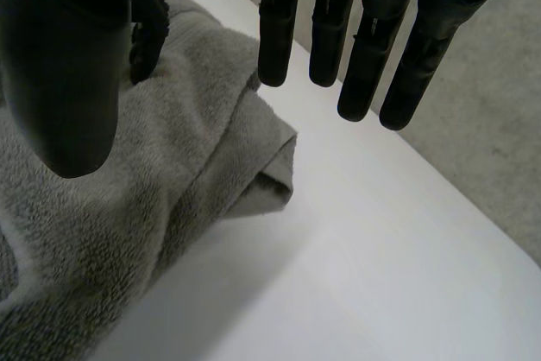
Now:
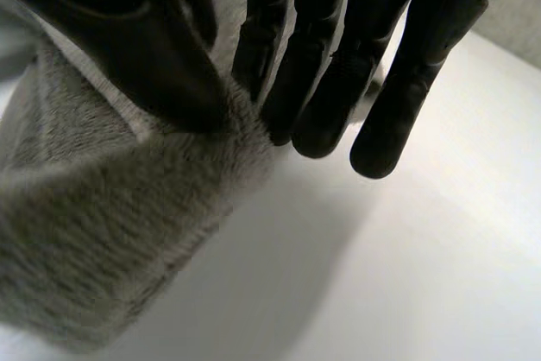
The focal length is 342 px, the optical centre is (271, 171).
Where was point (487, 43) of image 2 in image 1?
[396, 137]
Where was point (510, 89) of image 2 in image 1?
[404, 183]
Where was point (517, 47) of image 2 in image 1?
[417, 145]
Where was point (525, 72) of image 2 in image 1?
[420, 167]
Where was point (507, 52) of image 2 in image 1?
[410, 147]
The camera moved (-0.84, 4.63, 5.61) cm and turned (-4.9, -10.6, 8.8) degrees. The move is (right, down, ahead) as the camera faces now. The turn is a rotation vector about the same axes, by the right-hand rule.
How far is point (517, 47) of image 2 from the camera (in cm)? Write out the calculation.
Match in image 1: (417, 145)
Lens distortion: small
Without the rotation = (417, 145) rotated by (4.9, 10.6, -8.8) degrees = (493, 81)
Shift in y = 81 − 47 = 34 px
Pixels from centre = 81 − 171 = -90 px
Depth = (focal length × move down − pixels from centre × move ahead) ÷ shift = (342 × 4.63 − (-90) × 5.61) ÷ 34 = (1583.46 − (-504.9)) ÷ 34 = 2088.36 ÷ 34 = 61.4 cm
